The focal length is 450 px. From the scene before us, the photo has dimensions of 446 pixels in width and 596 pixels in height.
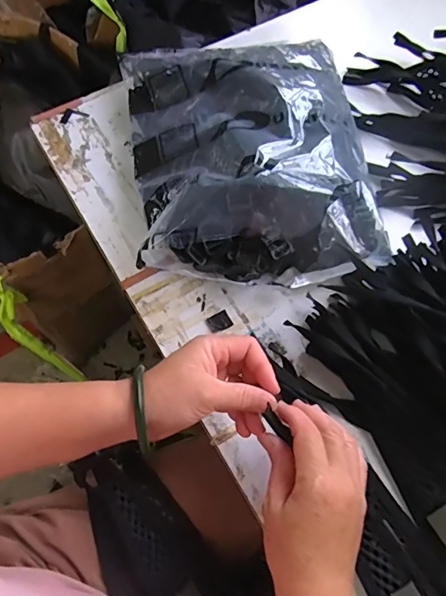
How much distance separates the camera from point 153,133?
20.83 inches

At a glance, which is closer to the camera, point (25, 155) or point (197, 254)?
point (197, 254)

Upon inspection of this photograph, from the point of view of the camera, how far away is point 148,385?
0.35 meters

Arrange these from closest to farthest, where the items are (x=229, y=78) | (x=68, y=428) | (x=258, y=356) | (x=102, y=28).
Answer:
(x=68, y=428) → (x=258, y=356) → (x=229, y=78) → (x=102, y=28)

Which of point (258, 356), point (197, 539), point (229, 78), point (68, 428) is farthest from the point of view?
point (229, 78)

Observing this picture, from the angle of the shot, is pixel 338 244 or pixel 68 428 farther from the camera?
pixel 338 244

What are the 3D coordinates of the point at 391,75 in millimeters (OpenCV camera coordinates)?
(216, -286, 584)

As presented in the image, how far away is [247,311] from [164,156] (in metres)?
0.20

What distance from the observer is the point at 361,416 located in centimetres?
43.6

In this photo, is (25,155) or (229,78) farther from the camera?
(25,155)

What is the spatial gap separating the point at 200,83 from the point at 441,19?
372 millimetres

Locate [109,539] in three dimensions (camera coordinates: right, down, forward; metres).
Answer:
(-0.107, 0.228, 0.431)

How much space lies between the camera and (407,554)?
38.0cm

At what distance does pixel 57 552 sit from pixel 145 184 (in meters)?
0.38

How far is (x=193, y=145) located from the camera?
0.50 metres

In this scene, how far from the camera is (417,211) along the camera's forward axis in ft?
1.72

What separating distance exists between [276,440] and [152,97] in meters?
0.42

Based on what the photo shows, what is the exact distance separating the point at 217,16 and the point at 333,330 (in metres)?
0.66

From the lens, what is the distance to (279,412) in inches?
14.49

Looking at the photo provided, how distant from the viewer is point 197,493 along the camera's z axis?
47.4 cm

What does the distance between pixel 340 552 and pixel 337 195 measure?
324mm

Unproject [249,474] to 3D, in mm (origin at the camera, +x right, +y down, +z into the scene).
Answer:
(24, 161, 415)

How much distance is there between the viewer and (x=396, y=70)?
58.3 cm
